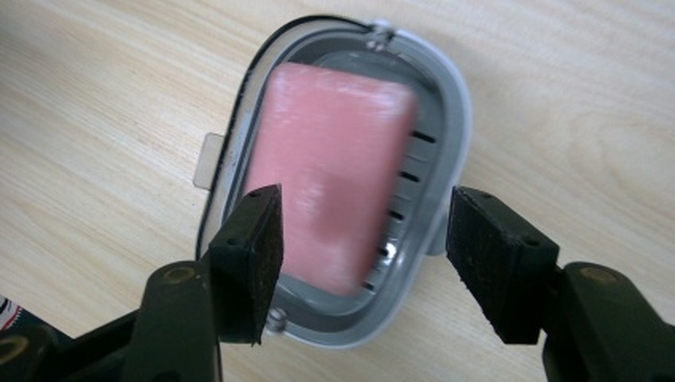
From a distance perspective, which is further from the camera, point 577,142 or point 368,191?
point 577,142

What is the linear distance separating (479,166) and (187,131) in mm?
159

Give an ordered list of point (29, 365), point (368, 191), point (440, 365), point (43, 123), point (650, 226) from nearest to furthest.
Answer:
point (29, 365) < point (368, 191) < point (650, 226) < point (440, 365) < point (43, 123)

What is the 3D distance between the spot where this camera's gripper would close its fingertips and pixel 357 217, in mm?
31

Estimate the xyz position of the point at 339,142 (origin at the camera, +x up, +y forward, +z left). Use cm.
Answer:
(2.0, 14.1, -0.1)

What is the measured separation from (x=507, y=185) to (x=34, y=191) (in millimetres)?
281

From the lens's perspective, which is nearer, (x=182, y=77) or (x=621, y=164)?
(x=621, y=164)

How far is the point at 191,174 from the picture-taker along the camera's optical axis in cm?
19.8

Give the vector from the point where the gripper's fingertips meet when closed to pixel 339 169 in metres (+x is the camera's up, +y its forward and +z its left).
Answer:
(0.015, 0.030, 0.008)

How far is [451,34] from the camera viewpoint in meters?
0.164

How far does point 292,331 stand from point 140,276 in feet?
0.407

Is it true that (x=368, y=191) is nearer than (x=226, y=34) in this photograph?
Yes

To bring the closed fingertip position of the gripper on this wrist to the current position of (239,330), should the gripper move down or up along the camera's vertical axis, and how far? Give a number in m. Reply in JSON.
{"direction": "down", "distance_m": 0.023}

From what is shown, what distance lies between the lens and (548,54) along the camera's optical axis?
0.158 metres

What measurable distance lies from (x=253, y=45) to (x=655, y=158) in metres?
0.200

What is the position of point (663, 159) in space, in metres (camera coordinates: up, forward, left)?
(0.014, 0.156, -0.148)

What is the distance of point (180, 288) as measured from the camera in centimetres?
6.4

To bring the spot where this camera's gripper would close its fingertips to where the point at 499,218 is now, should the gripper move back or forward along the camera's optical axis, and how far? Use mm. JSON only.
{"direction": "back", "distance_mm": 32}

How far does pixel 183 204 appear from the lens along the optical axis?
0.202 metres

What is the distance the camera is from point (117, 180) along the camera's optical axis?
0.207 metres

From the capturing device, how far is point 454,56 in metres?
0.165

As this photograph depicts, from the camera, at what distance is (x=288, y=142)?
5.81 inches

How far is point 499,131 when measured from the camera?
16.7cm

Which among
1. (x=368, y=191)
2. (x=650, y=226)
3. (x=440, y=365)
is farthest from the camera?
(x=440, y=365)

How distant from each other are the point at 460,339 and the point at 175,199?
17.8 cm

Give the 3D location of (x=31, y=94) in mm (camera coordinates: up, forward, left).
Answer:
(58, 209, 186)

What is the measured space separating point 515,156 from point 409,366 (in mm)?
126
